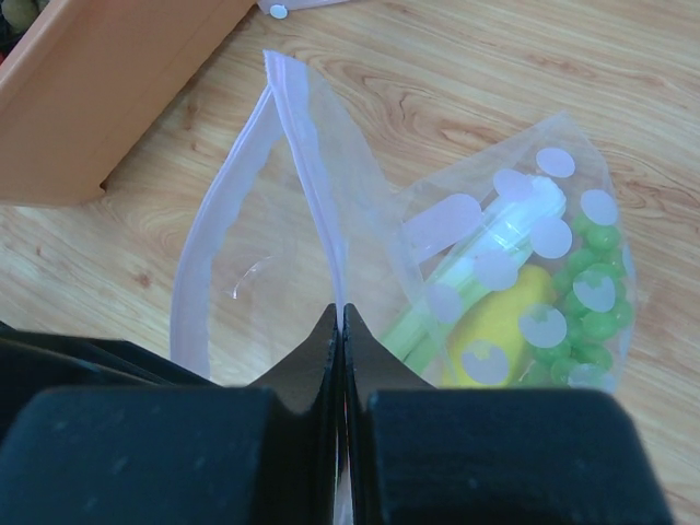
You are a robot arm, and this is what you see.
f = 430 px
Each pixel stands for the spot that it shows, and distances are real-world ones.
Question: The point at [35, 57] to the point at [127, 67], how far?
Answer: 2.8 inches

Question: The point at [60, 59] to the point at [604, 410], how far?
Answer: 13.4 inches

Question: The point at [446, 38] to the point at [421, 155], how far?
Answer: 4.0 inches

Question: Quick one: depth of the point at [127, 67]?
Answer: 12.5 inches

